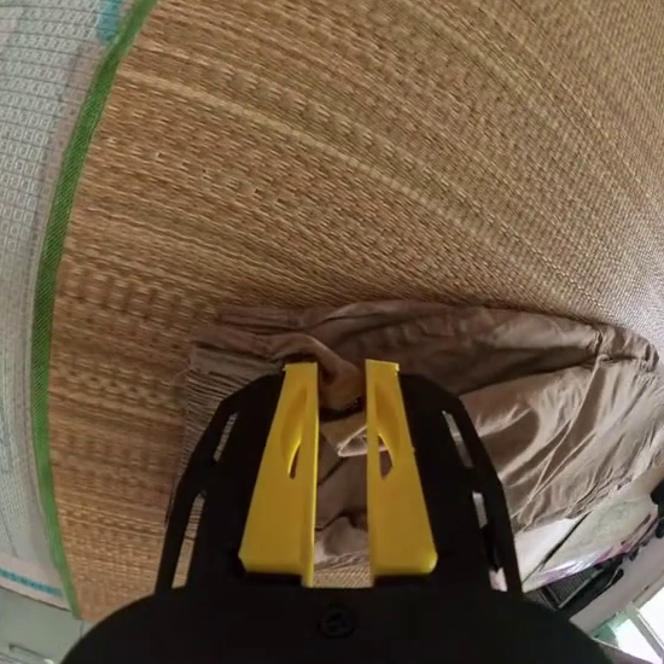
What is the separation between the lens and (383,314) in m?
0.234

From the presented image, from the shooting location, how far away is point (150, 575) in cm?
27.8

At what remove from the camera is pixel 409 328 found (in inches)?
9.73

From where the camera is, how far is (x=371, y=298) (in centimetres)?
23.2

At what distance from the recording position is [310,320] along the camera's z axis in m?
0.222

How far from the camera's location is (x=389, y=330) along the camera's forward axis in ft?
0.795

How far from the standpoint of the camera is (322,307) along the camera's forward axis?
22.6cm

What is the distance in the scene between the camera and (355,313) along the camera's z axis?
0.228 m
